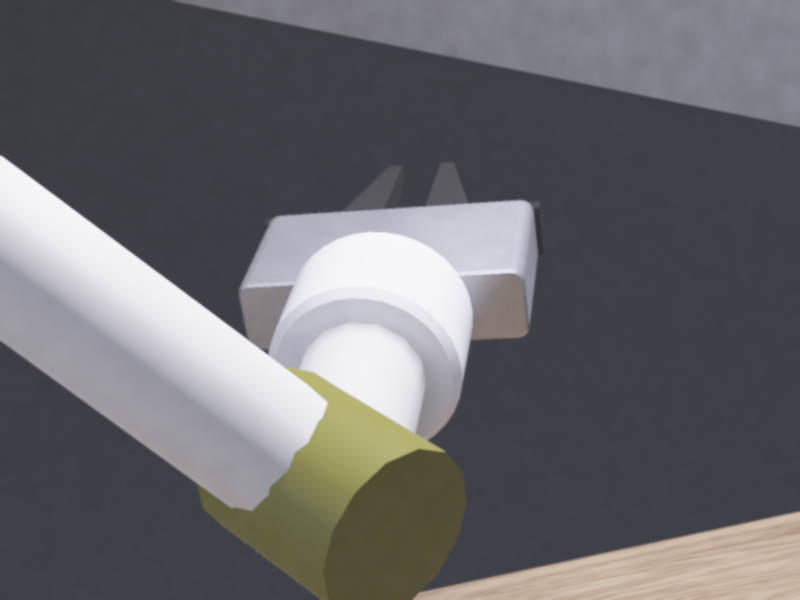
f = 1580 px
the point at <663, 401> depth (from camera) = 2.39 m
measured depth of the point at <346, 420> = 0.48 m
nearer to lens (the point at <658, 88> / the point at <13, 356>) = the point at <13, 356>
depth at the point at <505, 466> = 2.19 m
